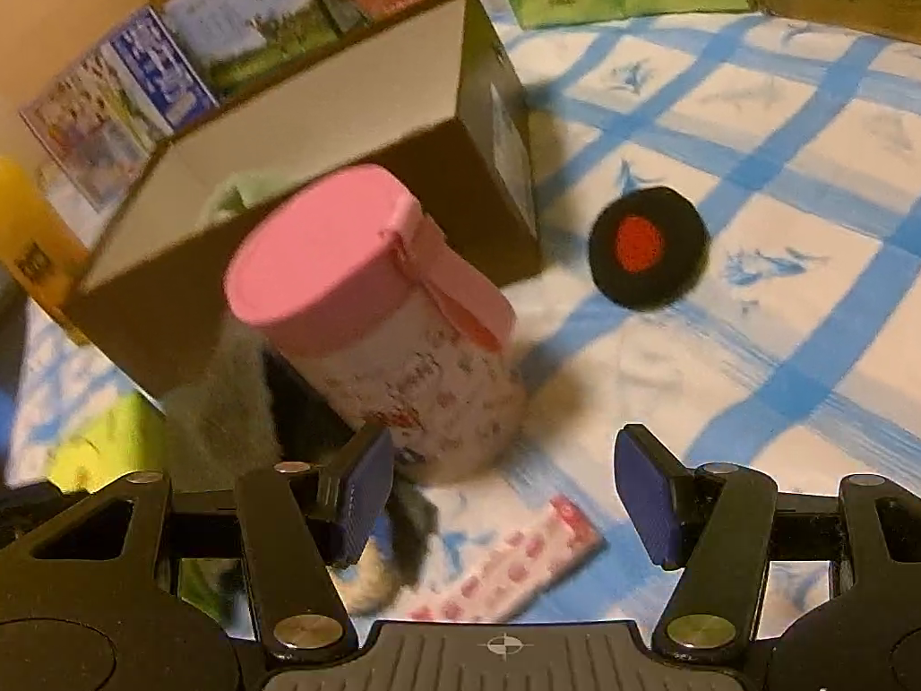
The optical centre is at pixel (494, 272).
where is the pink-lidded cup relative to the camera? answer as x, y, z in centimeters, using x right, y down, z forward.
-5.7, 0.0, 24.5
